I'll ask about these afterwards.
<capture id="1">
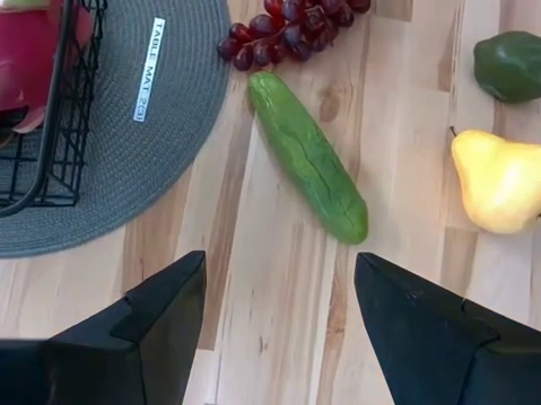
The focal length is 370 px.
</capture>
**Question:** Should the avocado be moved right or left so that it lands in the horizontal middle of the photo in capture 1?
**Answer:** left

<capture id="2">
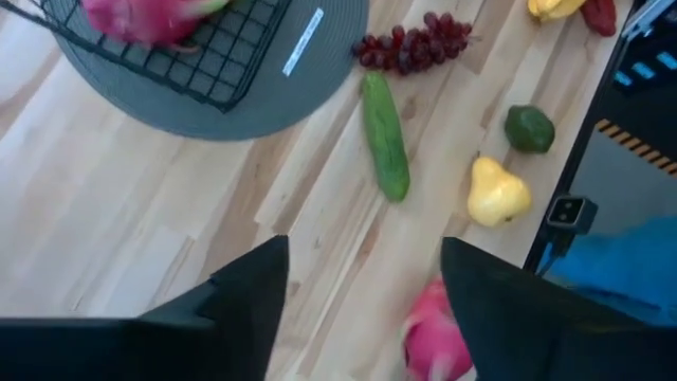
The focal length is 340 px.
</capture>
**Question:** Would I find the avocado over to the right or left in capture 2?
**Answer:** right

